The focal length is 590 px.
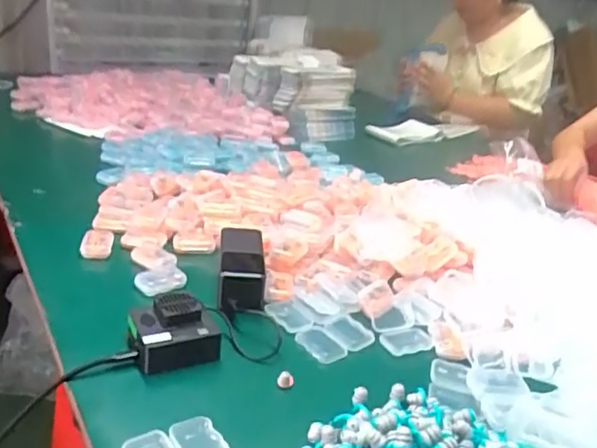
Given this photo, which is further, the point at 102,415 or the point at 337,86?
the point at 337,86

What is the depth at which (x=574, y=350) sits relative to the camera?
619 millimetres

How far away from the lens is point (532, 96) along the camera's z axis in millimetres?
1522

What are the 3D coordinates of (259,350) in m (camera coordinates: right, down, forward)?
(-0.040, 0.131, 0.610)

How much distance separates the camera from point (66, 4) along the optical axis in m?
1.99

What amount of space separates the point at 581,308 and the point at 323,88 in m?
0.73

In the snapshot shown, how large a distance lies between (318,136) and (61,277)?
0.74 meters

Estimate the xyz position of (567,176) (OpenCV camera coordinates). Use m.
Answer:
(0.472, -0.084, 1.035)

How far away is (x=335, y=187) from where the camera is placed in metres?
0.93

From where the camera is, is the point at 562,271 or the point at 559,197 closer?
the point at 562,271

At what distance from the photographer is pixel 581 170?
104.6cm

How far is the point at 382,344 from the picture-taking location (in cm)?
64.4

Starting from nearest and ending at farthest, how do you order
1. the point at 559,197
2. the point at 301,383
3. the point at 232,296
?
the point at 301,383 < the point at 232,296 < the point at 559,197

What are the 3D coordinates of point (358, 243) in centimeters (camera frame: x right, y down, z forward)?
(7.8, 2.6, 76.5)

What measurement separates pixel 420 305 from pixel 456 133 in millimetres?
876

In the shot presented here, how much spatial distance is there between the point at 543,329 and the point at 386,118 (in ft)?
2.72

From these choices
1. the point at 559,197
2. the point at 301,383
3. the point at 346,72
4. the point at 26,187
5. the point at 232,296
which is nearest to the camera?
the point at 301,383

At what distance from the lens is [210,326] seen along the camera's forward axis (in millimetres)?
595

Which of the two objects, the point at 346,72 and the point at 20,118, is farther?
the point at 20,118

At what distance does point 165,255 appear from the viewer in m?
0.76

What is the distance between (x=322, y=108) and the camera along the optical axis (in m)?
1.29

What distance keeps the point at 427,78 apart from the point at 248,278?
103.2cm

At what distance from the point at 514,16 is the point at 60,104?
3.740ft
